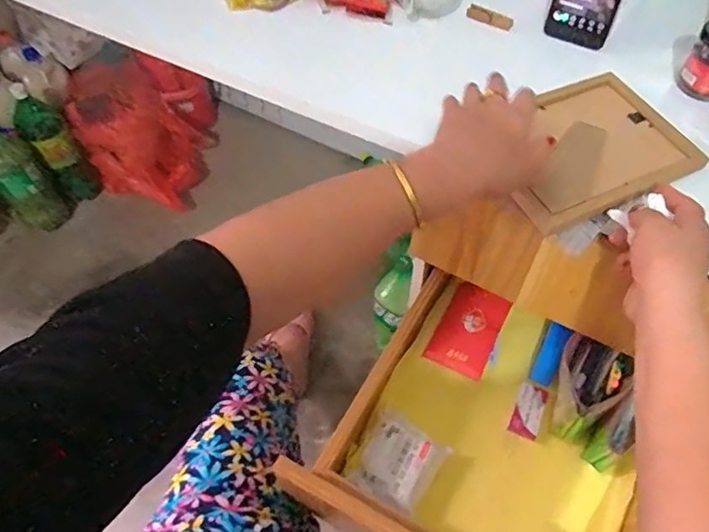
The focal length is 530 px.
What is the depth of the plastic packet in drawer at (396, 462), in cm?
63.8
